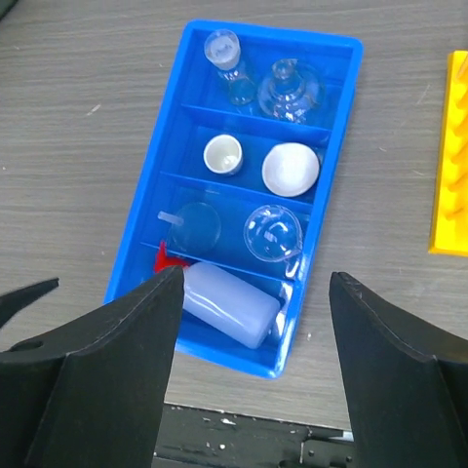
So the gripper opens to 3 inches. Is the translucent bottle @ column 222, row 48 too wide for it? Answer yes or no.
no
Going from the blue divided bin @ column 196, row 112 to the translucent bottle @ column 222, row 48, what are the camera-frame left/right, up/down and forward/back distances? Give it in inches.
1.4 inches right / 2.1 inches up / 1.7 inches back
